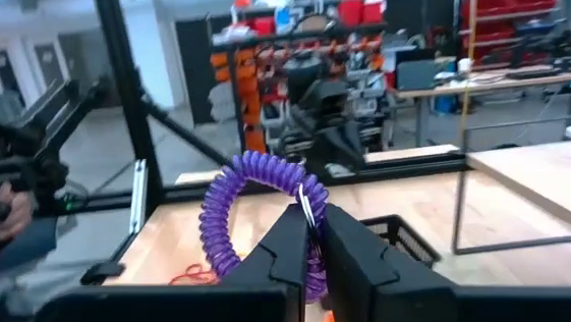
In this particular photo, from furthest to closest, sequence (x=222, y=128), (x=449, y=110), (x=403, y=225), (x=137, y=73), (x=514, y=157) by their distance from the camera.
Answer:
1. (x=449, y=110)
2. (x=222, y=128)
3. (x=137, y=73)
4. (x=403, y=225)
5. (x=514, y=157)

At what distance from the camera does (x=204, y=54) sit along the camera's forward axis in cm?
359.5

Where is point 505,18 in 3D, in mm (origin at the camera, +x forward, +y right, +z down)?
(3382, 2264, -1464)

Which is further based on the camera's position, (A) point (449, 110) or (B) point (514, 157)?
(A) point (449, 110)

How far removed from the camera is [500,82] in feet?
7.03

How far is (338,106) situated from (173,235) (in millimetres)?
372

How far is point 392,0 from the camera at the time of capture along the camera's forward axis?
3850mm

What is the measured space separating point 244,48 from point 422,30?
2592 mm

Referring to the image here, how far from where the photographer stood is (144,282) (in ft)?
1.56

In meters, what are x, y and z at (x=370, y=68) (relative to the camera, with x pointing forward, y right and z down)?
(2.202, 0.571, -0.618)

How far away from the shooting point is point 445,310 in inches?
1.47

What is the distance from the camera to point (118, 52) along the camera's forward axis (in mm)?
618

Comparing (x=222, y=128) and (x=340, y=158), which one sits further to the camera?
(x=222, y=128)

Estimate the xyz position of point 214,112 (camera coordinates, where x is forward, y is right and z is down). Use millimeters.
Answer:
(2804, -612, -416)

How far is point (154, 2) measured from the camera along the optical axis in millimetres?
3765

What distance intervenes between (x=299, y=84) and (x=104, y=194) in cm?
54.6

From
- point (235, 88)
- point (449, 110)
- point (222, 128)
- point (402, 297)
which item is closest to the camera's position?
point (402, 297)

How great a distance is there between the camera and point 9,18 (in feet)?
11.63

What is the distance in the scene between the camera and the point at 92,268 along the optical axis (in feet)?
1.69

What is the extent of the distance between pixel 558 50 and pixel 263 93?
2.18 meters

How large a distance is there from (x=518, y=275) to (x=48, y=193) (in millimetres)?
872

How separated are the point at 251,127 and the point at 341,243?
8.561 ft

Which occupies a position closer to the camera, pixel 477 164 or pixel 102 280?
pixel 477 164
